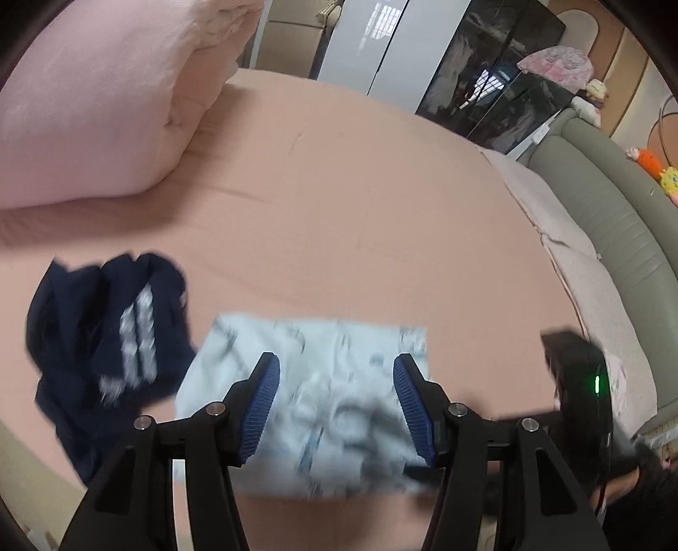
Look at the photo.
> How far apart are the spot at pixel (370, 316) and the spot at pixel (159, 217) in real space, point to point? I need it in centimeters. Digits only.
31.6
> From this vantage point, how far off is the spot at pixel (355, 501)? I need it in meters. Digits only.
0.191
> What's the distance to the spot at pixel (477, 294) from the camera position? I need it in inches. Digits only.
15.6
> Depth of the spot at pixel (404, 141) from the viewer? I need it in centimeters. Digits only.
68.5
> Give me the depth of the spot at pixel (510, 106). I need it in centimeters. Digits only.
126.5
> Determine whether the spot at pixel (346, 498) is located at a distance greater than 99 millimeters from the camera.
yes
